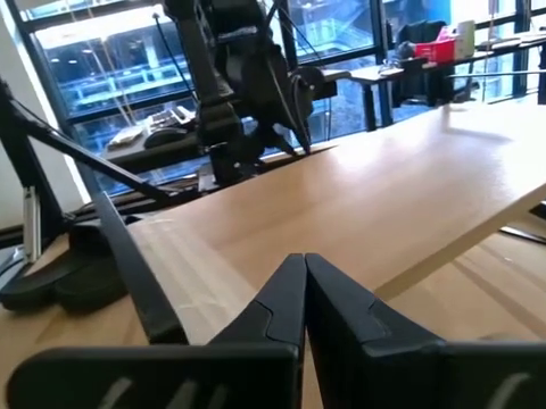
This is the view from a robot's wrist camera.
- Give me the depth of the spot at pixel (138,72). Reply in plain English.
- Close to 3.288 m.
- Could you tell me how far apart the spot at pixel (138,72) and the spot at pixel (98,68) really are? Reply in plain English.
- Looks like 0.333 m.
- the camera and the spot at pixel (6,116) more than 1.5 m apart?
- no
